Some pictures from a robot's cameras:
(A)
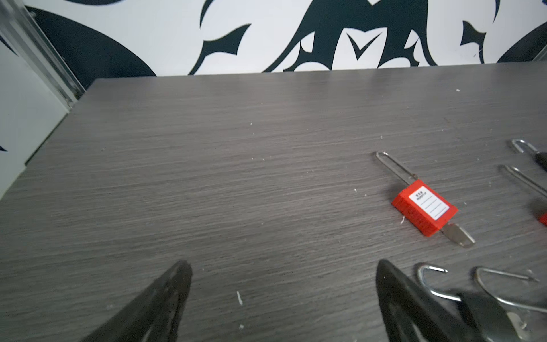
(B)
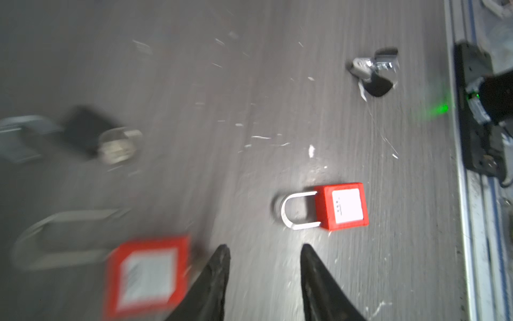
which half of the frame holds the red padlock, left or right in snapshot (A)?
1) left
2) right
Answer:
2
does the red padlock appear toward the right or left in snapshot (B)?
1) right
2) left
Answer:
1
